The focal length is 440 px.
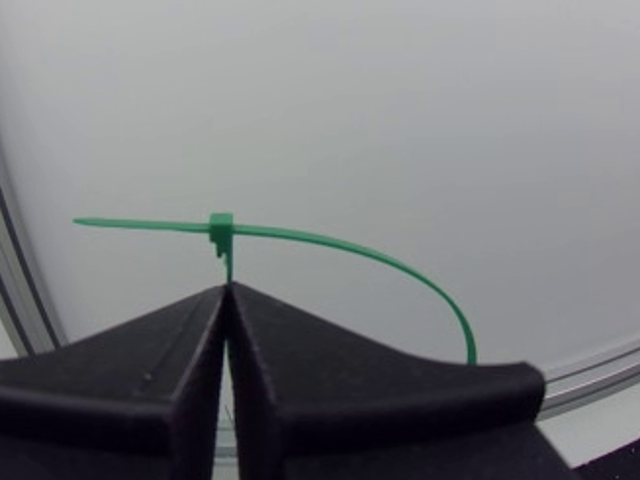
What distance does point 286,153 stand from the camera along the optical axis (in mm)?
332

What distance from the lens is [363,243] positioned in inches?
14.65

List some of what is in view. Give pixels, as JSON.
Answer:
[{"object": "green cable tie", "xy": [220, 226]}]

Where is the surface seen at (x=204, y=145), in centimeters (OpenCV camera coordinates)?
(-8.7, -7.2, 32.5)

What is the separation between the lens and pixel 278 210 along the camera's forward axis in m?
0.353

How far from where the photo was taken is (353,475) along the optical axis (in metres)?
0.041

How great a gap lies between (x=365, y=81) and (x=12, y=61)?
0.286m

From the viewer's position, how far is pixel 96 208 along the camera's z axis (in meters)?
0.342

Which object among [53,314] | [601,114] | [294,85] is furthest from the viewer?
[53,314]

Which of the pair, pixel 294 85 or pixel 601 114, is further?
pixel 601 114

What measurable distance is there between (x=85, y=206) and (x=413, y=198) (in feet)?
0.909

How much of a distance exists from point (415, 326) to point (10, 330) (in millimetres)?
382

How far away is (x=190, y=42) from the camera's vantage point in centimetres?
28.8

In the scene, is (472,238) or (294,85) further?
(472,238)

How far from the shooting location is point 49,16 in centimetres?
26.5

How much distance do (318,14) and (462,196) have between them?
0.186m

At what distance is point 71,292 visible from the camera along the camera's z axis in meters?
0.377

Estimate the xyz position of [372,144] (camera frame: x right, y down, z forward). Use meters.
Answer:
(0.042, -0.072, 0.334)
